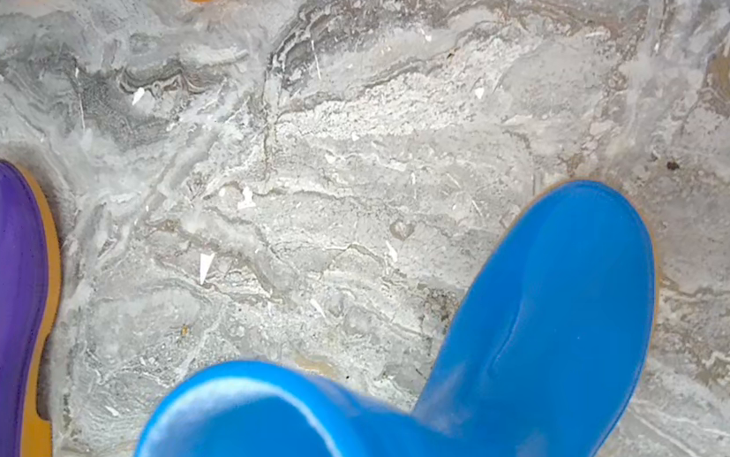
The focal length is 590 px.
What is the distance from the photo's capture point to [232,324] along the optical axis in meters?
0.371

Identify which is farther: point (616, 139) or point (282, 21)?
point (282, 21)

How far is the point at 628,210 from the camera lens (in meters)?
0.310

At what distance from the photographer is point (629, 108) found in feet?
1.080

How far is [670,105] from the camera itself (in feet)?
1.063

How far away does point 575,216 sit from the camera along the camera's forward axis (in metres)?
0.305

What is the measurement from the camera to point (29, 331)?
0.387m

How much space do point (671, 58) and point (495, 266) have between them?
0.139m

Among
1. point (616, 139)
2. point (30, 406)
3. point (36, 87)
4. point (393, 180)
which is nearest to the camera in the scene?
point (616, 139)

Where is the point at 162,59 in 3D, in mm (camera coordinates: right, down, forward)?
(-145, -110, 426)

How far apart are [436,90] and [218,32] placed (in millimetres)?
161

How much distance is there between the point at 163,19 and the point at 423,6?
189 mm

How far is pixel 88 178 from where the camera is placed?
0.426m

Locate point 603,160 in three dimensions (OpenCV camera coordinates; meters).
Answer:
(0.127, -0.033, 0.328)

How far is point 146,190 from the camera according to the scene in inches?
16.12

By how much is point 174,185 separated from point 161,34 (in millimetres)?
106

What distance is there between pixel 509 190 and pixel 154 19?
278mm

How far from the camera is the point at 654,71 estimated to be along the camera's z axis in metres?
0.329

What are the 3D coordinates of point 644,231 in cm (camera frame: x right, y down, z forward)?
(14.2, 0.2, 31.2)

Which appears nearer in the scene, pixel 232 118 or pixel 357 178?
pixel 357 178

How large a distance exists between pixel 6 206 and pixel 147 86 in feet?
0.402

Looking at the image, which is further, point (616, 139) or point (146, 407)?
point (146, 407)

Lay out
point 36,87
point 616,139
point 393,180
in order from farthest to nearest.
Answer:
point 36,87
point 393,180
point 616,139
